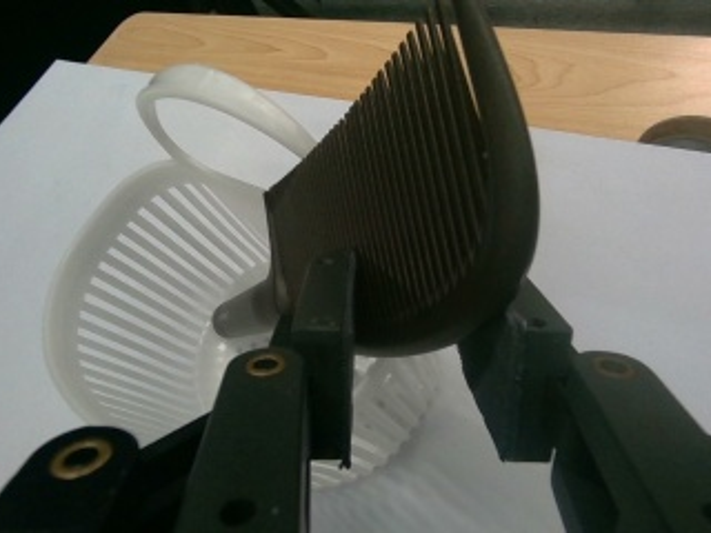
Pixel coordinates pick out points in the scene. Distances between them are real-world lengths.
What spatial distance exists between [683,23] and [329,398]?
126.8 centimetres

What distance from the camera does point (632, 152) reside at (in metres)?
0.229

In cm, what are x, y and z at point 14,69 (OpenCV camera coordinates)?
(-71.5, -41.3, 101.7)

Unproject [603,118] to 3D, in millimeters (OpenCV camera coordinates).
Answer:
(138, -82, 265)

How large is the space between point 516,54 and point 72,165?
1.125ft

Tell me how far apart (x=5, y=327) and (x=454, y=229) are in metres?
0.351

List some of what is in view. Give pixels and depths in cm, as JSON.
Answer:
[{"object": "dark comb", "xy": [416, 209], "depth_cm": 8.8}]

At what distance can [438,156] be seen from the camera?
0.082m

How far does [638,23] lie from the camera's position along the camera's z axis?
103.2 cm

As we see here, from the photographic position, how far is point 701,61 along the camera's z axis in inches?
10.28

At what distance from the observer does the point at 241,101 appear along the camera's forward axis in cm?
12.2

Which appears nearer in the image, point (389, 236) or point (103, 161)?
point (389, 236)

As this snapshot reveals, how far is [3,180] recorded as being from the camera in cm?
40.8

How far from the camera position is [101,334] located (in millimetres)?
196

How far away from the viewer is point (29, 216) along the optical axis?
1.222ft

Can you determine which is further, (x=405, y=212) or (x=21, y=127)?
(x=21, y=127)

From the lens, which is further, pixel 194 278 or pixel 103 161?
pixel 103 161
